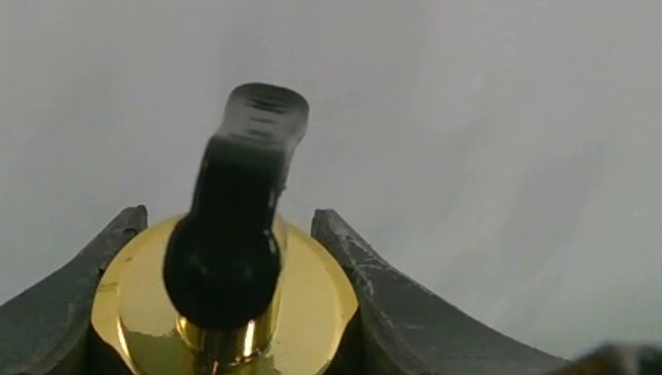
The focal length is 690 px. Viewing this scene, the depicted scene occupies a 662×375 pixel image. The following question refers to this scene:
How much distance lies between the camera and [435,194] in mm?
357

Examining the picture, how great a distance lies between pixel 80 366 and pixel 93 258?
3.3cm

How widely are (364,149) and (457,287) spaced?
0.12 metres

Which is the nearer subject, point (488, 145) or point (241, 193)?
point (241, 193)

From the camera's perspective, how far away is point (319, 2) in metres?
0.28

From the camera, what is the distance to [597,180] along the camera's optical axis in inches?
13.22

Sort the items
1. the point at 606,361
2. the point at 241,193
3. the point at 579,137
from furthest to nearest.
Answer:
the point at 579,137 → the point at 241,193 → the point at 606,361

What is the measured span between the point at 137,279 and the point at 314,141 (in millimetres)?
246

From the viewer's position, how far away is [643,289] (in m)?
0.39

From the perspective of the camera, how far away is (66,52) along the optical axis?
0.32 metres

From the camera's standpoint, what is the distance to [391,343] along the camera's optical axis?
3.22 inches

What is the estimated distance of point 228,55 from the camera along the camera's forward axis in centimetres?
31.0

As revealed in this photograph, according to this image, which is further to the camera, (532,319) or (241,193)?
(532,319)

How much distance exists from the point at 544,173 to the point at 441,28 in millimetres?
94

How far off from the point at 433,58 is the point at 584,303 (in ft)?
0.60

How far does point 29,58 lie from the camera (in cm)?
32.7

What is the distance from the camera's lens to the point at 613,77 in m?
0.29

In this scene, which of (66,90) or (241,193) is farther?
(66,90)

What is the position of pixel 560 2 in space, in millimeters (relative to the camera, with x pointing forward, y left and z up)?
(272, -86, 71)

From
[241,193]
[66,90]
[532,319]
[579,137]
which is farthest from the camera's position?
[532,319]

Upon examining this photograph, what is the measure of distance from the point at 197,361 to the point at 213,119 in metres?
0.26

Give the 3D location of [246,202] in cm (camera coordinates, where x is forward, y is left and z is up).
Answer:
(8.1, 1.0, -0.2)

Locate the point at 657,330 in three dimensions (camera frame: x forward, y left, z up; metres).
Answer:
(0.413, -0.178, -0.078)
